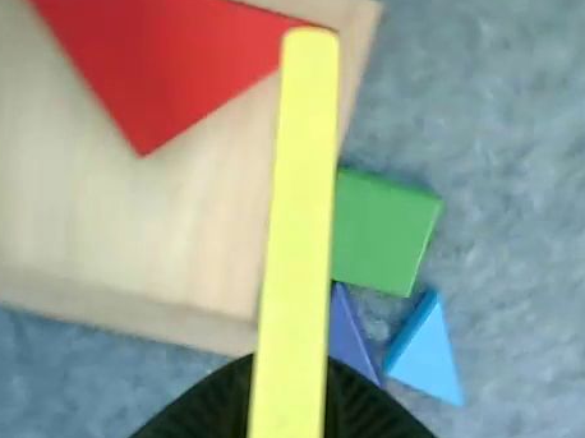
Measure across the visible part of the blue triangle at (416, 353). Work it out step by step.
True size ≈ 2.5 cm
Opposite edges: (381, 362), (451, 346)
Size in pixels = √((451 − 381)² + (362 − 346)²) = 72 px
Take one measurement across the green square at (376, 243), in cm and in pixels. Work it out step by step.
True size ≈ 3.7 cm
Opposite edges: (365, 287), (393, 180)
Size in pixels = √((393 − 365)² + (287 − 180)²) = 111 px
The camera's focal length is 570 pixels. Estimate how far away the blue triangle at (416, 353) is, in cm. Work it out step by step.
Depth = focal length × true size / size in pixels = 570 × 2.5 / 72 = 19.8 cm
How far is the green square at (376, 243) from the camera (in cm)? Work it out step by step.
Depth = focal length × true size / size in pixels = 570 × 3.7 / 111 = 19.0 cm
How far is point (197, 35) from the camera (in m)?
0.162
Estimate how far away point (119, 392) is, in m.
0.222
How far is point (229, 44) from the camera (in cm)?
16.3
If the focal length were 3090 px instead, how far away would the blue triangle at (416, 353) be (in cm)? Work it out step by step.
Depth = focal length × true size / size in pixels = 3090 × 2.5 / 72 = 107.3 cm
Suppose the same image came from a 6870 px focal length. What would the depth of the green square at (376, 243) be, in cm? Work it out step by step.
Depth = focal length × true size / size in pixels = 6870 × 3.7 / 111 = 229.0 cm
